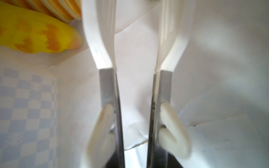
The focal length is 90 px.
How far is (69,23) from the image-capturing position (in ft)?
0.63

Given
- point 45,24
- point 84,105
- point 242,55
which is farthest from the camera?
point 84,105

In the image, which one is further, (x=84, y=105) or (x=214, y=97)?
(x=84, y=105)

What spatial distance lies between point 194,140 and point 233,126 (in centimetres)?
5.2

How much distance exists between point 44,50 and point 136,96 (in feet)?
0.59

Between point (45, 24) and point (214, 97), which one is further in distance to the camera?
point (45, 24)

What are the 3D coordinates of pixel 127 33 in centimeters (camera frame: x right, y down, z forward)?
(-1.4, -7.2, 15.4)

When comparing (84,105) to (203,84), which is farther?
(84,105)

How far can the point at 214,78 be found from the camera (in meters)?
0.12

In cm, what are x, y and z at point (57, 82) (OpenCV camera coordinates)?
(-17.9, 0.2, 21.5)

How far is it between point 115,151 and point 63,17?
0.24m

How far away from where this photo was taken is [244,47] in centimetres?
11.3

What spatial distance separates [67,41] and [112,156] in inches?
7.78

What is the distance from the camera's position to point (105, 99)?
6.1cm

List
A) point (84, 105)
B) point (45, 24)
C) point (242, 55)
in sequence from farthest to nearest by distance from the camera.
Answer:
point (84, 105)
point (45, 24)
point (242, 55)

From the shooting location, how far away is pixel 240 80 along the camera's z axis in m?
0.12

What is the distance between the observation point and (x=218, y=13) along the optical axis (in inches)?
4.62

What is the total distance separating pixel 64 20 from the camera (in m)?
0.19

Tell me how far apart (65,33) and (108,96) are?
0.18 m

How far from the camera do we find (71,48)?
0.19 metres

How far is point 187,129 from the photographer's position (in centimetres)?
14.3

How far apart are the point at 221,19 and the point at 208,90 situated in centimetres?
8.5

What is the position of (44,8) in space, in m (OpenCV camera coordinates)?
(-0.172, -0.127, 0.177)
